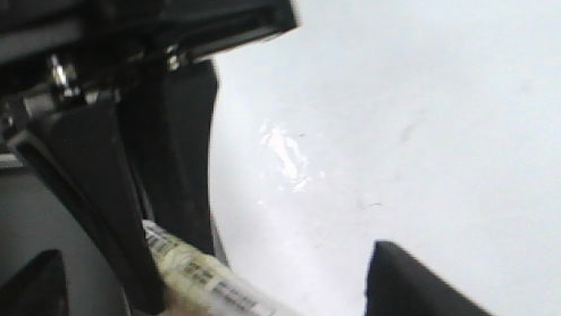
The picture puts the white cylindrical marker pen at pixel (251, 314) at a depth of 12.1 cm.
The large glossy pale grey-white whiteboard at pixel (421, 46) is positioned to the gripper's right.
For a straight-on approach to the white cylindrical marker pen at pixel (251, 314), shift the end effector 0.6 cm right and 0.8 cm down.
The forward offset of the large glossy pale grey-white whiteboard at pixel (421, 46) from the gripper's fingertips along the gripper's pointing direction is 28.9 cm.
